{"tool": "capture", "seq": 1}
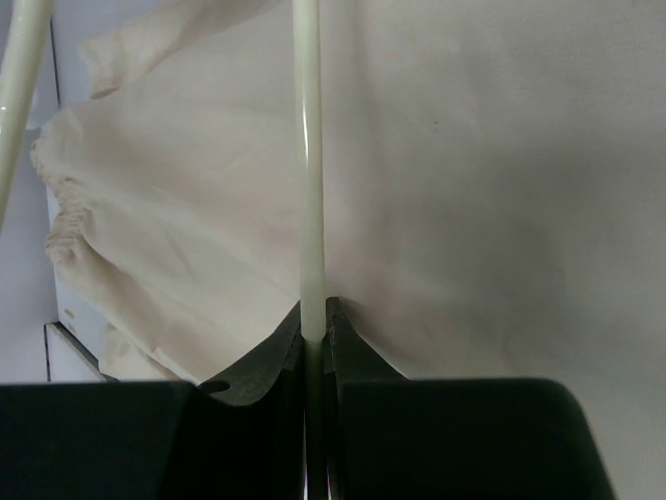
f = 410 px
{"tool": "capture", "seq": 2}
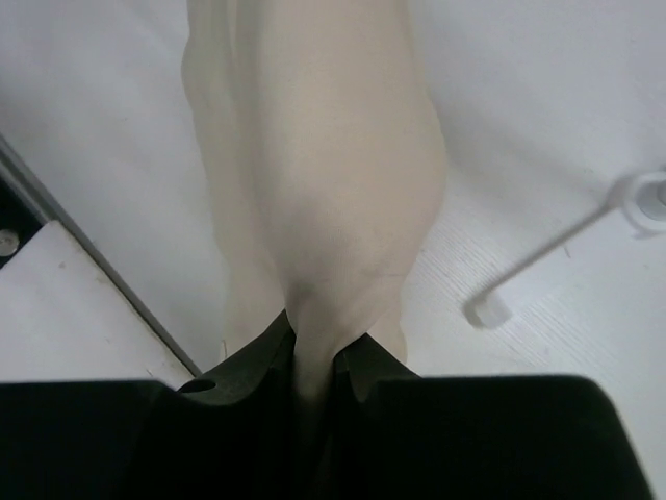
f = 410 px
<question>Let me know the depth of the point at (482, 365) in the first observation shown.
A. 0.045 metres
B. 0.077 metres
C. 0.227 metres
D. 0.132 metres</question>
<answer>D</answer>
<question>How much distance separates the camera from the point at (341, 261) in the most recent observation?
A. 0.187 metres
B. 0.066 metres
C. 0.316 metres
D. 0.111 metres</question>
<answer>D</answer>
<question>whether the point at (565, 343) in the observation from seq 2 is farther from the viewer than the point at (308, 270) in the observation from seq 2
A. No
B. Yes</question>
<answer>B</answer>
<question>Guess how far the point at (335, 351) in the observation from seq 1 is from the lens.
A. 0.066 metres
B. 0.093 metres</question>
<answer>B</answer>
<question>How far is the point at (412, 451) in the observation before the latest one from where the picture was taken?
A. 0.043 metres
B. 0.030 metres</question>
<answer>B</answer>
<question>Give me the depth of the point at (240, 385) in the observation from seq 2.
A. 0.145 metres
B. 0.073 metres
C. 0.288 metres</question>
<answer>B</answer>
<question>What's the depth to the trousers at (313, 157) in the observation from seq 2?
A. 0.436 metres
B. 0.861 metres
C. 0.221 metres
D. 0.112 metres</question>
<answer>D</answer>
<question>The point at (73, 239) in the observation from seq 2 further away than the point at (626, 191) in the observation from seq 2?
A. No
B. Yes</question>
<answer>B</answer>
